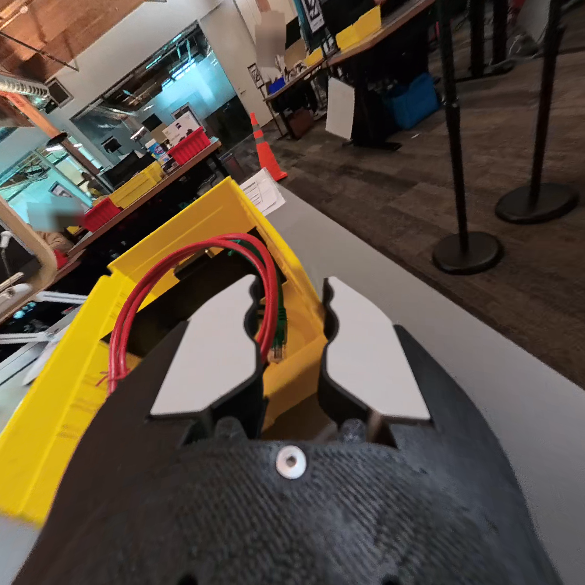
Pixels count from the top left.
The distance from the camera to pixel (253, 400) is 0.07 m.
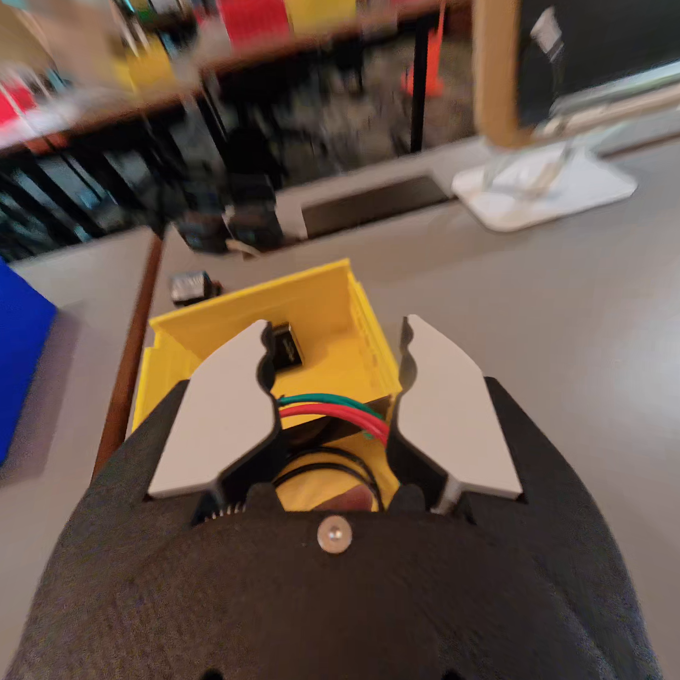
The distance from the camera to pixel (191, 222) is 0.47 m.
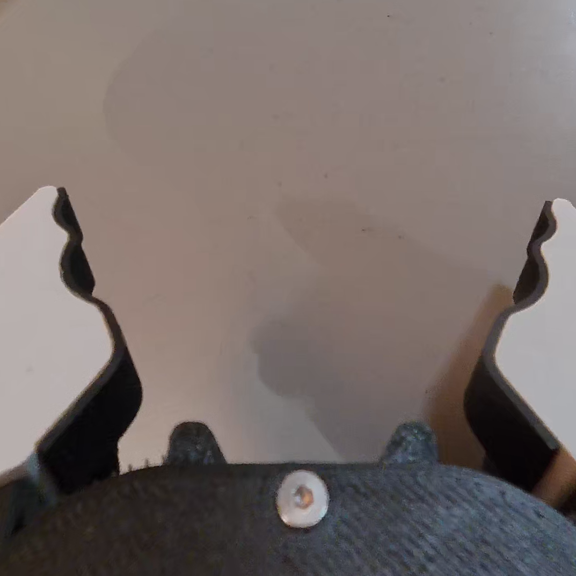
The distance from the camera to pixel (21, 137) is 0.23 m.
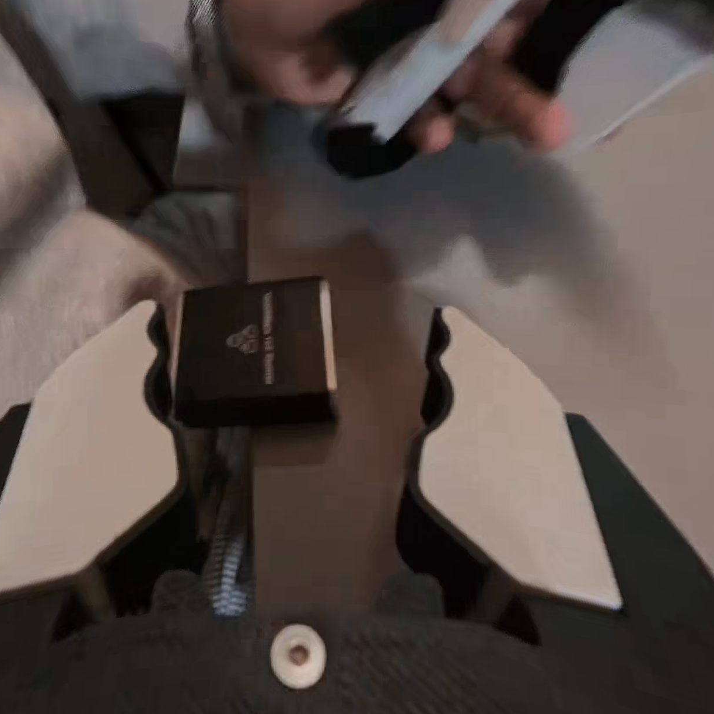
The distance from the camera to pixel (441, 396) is 0.10 m.
